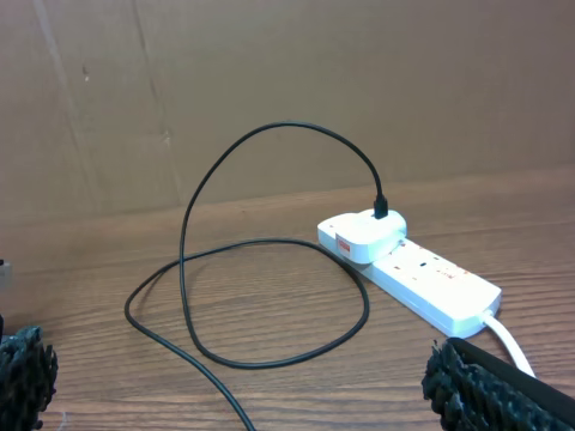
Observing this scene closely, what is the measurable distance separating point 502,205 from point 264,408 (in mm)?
411

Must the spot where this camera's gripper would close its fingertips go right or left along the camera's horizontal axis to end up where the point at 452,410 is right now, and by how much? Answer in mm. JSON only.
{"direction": "right", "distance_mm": 47}

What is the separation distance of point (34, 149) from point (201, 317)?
43.9 centimetres

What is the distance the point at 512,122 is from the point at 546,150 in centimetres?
7.3

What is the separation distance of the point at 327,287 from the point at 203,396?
167 millimetres

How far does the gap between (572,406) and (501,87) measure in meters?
0.605

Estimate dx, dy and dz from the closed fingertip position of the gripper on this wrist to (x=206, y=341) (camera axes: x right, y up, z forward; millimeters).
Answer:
(-66, -82, 260)

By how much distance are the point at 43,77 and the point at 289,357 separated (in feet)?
1.755

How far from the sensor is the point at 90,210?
0.641 m

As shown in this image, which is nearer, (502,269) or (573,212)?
(502,269)

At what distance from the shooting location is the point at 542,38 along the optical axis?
0.548 m

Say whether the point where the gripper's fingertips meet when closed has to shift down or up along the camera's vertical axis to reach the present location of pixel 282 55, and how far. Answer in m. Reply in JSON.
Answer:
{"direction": "up", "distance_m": 0.259}

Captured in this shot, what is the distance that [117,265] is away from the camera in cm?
48.9

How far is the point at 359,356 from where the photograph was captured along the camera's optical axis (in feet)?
1.067

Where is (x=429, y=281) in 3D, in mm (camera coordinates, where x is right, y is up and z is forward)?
(126, -60, 362)

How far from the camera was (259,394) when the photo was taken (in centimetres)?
29.9

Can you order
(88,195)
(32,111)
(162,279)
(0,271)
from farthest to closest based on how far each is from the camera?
(88,195), (32,111), (162,279), (0,271)

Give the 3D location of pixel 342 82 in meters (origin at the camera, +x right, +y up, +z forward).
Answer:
(0.076, 0.191, 0.564)

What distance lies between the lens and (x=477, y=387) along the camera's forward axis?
85mm

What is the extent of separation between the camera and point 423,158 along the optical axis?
2.022ft

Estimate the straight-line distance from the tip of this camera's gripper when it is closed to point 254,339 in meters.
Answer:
0.269

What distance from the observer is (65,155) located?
598 mm

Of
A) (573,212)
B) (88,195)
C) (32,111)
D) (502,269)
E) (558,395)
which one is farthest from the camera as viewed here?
(88,195)

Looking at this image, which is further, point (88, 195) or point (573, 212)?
point (88, 195)

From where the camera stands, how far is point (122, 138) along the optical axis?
0.589m

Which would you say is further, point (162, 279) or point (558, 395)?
point (162, 279)

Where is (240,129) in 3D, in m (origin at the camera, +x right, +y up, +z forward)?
(-0.074, 0.131, 0.590)
